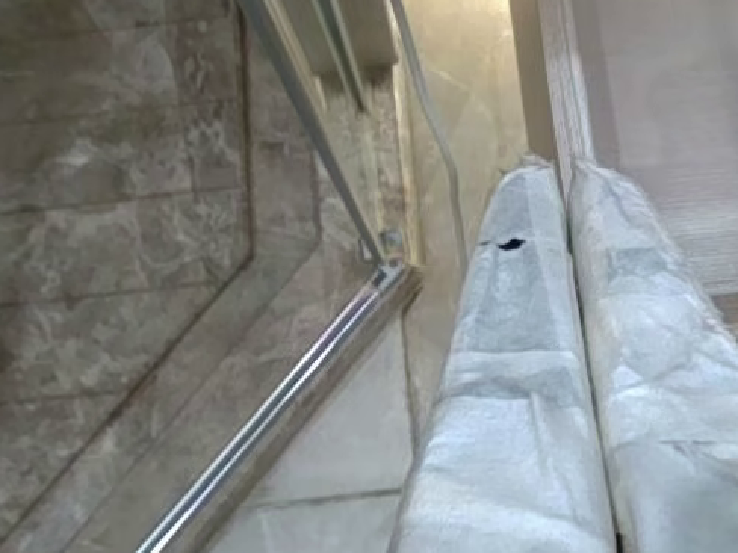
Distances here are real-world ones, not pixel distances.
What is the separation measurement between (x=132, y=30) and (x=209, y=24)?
0.065 m

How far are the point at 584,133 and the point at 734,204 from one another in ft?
0.491

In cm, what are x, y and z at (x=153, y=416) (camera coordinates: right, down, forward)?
(-16.1, 10.4, 75.3)

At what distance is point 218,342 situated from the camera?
76.4 cm

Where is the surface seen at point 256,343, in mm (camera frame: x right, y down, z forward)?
(-86, 51, 758)

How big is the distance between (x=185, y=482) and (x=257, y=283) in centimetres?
15.8

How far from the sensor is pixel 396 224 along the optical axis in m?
0.769

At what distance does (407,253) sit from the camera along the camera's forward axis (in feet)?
2.521

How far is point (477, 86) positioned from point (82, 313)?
364 millimetres

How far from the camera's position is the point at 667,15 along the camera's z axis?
21.52 inches

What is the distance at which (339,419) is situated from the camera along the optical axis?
757mm

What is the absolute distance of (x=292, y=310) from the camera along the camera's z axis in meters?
0.760

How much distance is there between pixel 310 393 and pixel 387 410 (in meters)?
0.062

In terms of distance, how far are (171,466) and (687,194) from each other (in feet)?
1.397

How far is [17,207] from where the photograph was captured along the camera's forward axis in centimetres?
80.9

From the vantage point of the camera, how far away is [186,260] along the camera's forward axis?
78.6 cm

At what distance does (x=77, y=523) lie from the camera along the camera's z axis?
73.6cm

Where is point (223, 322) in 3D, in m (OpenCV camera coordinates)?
(-0.113, 0.035, 0.768)
